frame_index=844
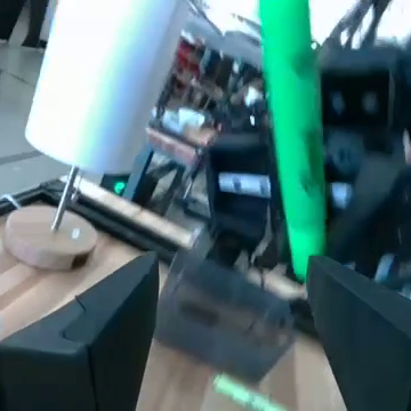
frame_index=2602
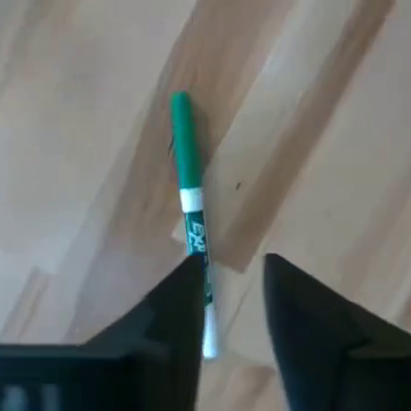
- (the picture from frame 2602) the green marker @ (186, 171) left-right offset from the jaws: left by 2.1 cm
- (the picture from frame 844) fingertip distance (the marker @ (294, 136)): 6.5 cm
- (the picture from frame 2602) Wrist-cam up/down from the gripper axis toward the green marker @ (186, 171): up
